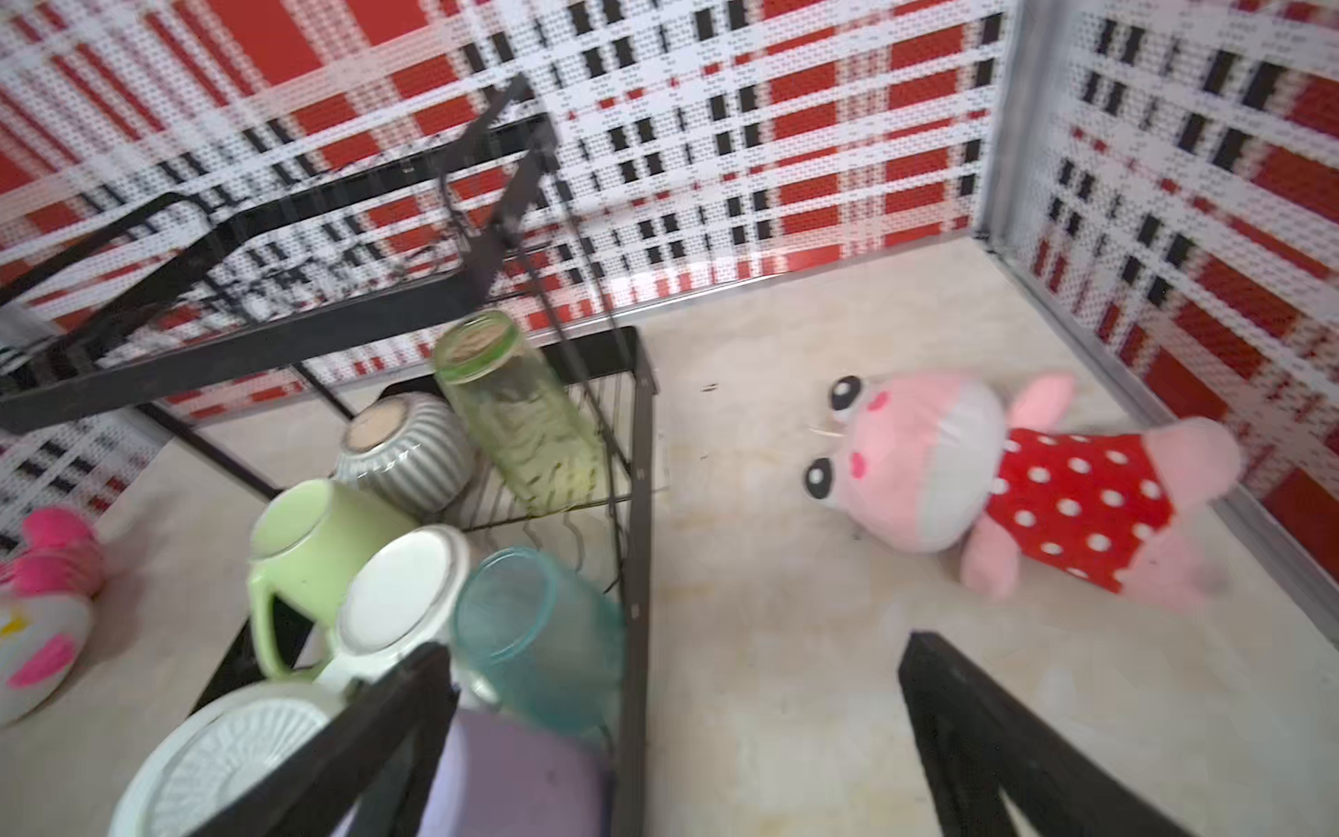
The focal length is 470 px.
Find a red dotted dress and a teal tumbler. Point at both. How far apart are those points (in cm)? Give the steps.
Red dotted dress: pixel (1081, 503), depth ~ 25.3 cm
Teal tumbler: pixel (537, 629), depth ~ 21.9 cm
Gap across the image ~ 28.8 cm
Depth gap = 25.3 - 21.9 = 3.4 cm
Straight-line distance = sqrt(gap across the image**2 + depth gap**2) = sqrt(28.8**2 + 3.4**2) = 29.0 cm
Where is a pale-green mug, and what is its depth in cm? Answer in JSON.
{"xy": [323, 527], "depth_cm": 29.9}
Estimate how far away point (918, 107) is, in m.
0.483
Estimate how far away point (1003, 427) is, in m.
0.280
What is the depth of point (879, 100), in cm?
48.0
